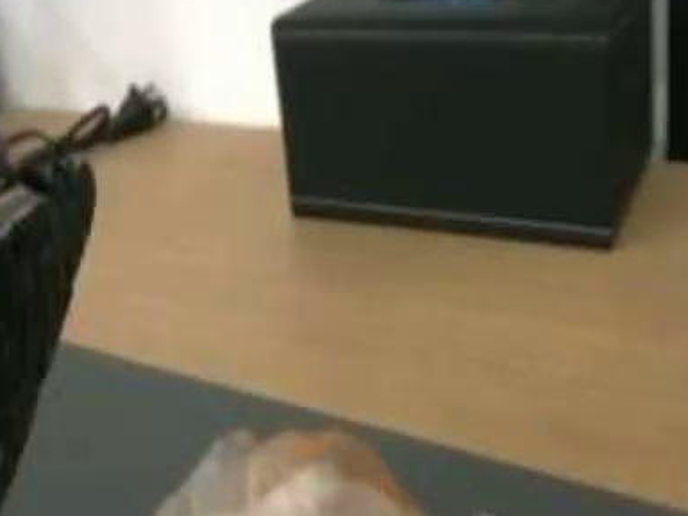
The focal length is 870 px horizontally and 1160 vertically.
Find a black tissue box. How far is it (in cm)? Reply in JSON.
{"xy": [454, 97], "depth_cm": 48.1}
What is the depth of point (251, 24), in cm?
69.3
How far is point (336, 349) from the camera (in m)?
0.424
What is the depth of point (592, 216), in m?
0.463
